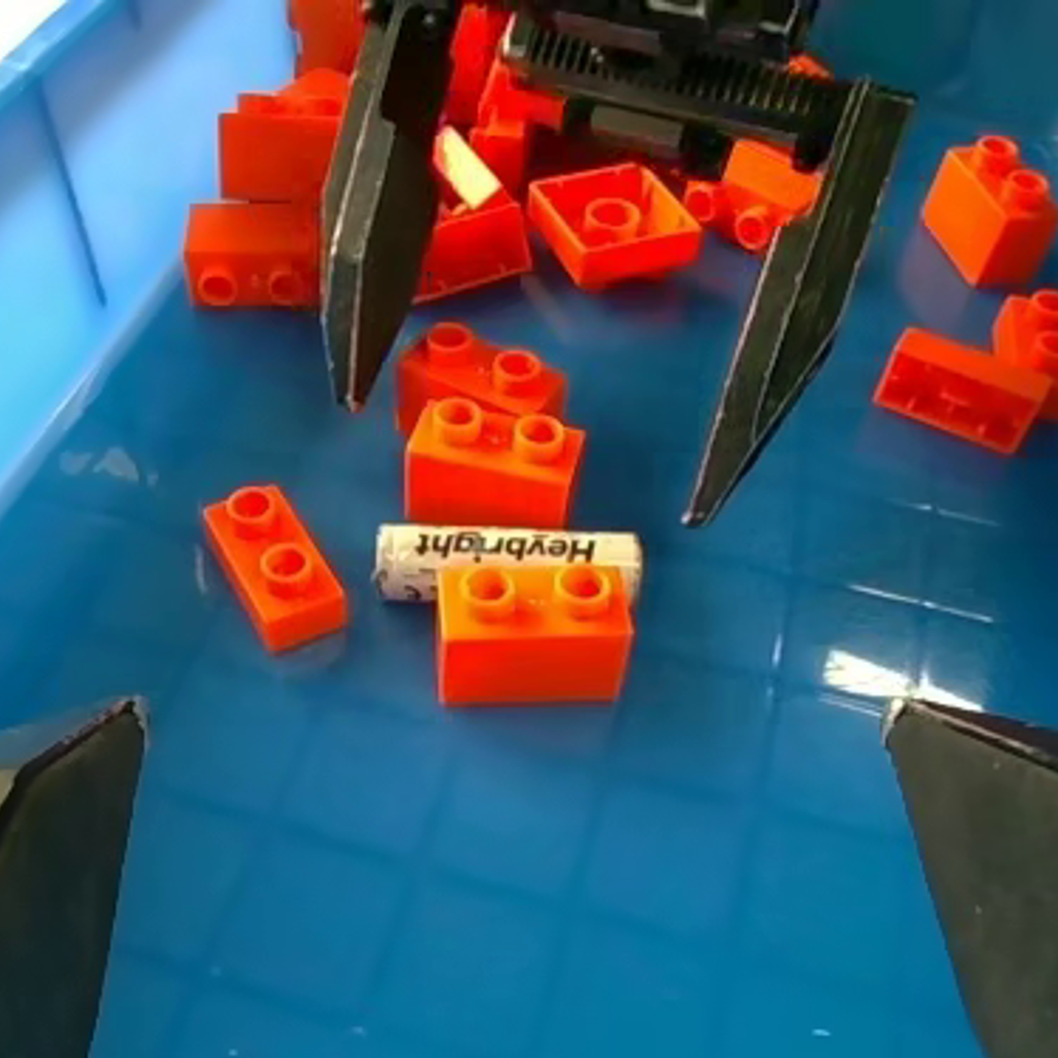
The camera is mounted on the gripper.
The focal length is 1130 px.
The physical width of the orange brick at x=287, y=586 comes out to 1.5 centimetres.
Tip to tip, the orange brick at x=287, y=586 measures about 3.1 centimetres.
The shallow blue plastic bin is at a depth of 15.9 centimetres.
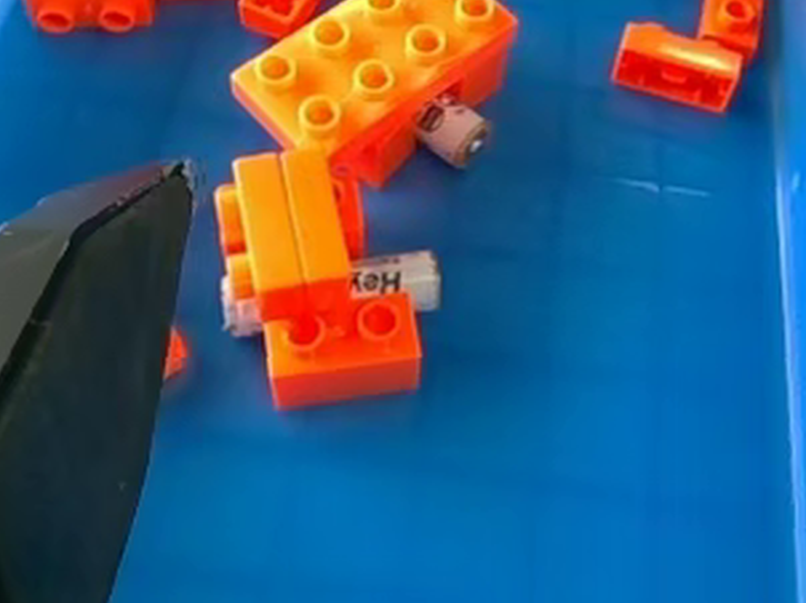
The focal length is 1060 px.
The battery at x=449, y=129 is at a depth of 24.6 centimetres.
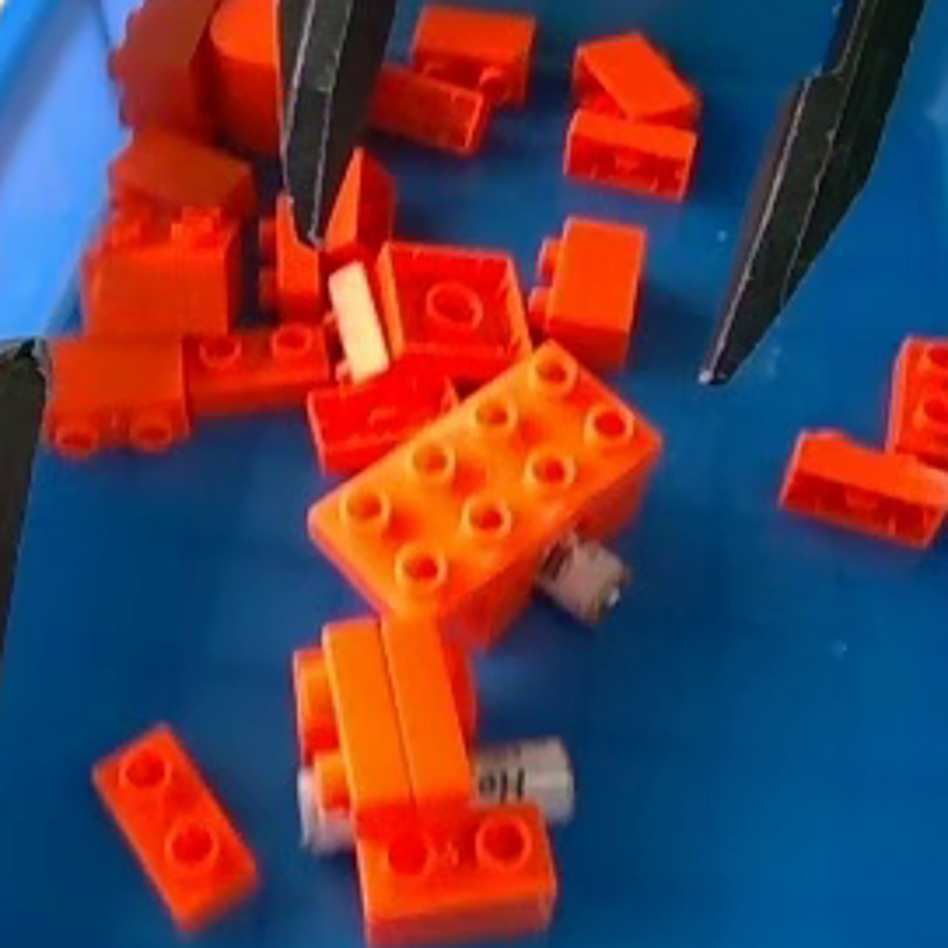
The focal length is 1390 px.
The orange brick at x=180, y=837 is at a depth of 22.3 centimetres.
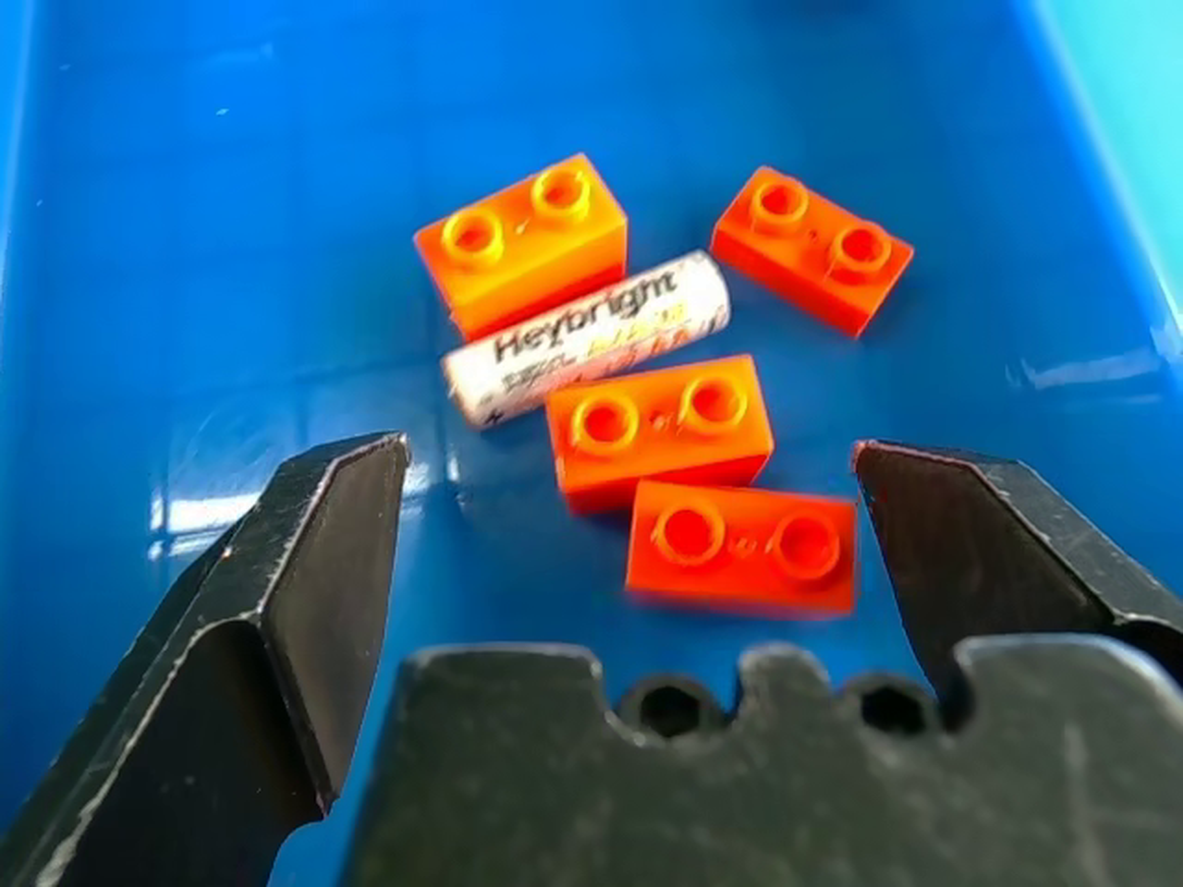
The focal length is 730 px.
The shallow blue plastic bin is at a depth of 14.8 centimetres.
